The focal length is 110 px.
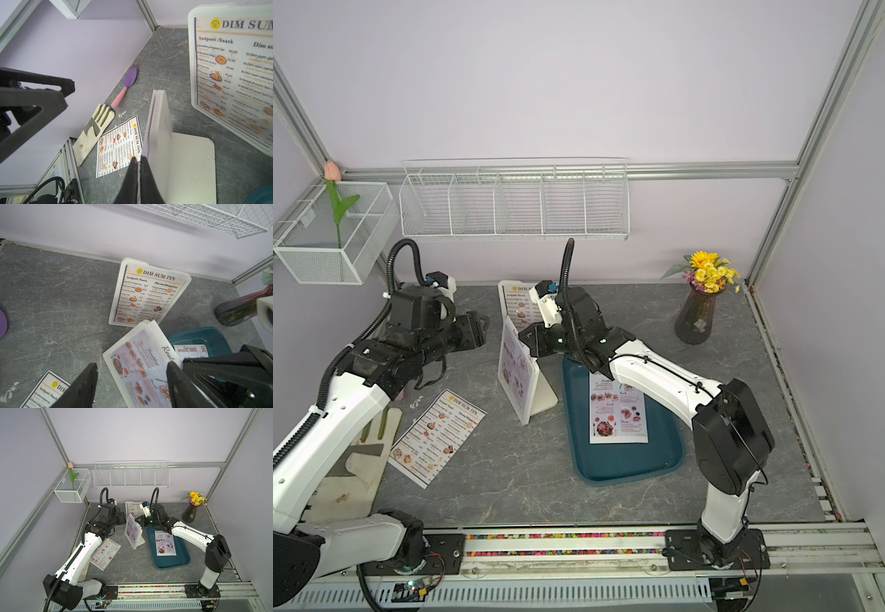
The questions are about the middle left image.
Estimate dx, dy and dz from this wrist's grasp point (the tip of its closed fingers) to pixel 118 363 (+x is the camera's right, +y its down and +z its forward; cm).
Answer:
(-3.8, 7.8, 17.6)

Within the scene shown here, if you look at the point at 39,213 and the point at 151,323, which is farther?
the point at 39,213

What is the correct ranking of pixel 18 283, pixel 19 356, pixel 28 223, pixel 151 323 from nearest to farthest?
pixel 151 323
pixel 19 356
pixel 18 283
pixel 28 223

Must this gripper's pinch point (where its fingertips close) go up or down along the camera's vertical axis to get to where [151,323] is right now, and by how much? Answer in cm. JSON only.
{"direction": "up", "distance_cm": 2.4}

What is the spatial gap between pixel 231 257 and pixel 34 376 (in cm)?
88.5

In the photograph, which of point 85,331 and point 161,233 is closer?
point 85,331

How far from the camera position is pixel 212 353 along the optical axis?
0.454 meters

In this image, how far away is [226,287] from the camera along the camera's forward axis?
0.687 m

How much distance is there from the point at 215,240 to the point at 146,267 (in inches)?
17.68

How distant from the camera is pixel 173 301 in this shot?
1.054 feet

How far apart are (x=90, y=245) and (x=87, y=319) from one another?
0.287m

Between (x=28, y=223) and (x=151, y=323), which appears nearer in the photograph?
(x=151, y=323)

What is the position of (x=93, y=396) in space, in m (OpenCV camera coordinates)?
(-0.033, 0.065, 0.087)

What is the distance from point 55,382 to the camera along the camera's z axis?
0.279 m

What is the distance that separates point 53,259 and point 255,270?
990mm

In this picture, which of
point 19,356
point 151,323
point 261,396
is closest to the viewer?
point 261,396

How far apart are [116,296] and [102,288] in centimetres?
15.8

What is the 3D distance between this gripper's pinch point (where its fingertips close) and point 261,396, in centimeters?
12.3

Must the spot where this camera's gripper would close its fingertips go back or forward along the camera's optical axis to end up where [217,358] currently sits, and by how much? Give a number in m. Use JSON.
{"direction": "forward", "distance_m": 0.033}

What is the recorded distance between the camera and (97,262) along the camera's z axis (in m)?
0.469

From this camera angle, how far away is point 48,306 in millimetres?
342

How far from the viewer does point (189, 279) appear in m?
0.273

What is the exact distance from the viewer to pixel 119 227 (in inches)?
16.18

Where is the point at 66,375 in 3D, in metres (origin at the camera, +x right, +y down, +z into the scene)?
(-0.182, 0.170, 0.291)

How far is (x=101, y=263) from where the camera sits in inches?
18.65

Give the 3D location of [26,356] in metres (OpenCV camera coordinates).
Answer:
(-0.281, 0.122, 0.278)

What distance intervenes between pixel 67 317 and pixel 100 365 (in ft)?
0.553
